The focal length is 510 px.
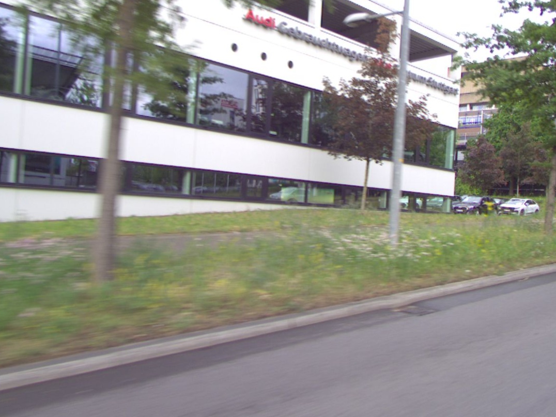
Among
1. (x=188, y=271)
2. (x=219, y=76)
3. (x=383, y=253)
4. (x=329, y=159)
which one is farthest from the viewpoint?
(x=329, y=159)

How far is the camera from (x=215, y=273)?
701 cm

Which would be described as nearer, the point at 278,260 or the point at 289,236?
the point at 278,260

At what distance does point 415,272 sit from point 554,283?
2.47m

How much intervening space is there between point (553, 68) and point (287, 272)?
10147 millimetres

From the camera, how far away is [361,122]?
769 inches

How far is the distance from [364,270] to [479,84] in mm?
10228

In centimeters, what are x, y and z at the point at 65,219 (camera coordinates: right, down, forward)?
(-621, 32, 1497)

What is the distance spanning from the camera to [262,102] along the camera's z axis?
2378 centimetres

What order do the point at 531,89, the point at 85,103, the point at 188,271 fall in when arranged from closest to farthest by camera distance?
the point at 188,271 → the point at 531,89 → the point at 85,103

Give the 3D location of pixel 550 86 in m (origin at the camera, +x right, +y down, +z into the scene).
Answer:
(7.25, -3.14, 13.59)

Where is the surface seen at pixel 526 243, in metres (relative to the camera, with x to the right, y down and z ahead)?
(5.82, 0.79, 12.07)

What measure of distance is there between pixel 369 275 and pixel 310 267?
0.90 m

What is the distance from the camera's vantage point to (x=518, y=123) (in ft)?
180

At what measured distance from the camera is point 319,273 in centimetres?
764

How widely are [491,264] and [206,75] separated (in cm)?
651

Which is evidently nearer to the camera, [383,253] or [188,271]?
[188,271]

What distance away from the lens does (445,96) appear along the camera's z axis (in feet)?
98.2

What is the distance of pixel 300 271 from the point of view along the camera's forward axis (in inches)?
310

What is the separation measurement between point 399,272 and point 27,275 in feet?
17.6

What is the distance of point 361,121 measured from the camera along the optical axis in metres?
19.6

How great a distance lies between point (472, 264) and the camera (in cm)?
964
